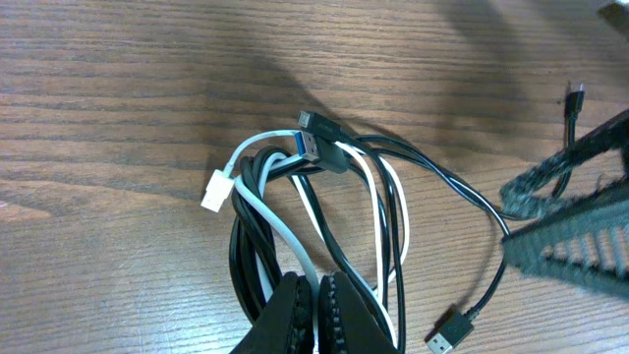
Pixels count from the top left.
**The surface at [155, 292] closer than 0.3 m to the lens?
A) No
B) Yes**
B

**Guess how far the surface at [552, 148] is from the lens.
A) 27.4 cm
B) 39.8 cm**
A

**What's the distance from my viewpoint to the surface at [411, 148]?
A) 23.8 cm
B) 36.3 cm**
A

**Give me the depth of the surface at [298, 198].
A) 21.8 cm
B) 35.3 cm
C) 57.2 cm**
A

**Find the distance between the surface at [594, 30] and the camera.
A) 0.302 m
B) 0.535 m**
A

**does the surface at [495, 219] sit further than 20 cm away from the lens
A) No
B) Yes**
B

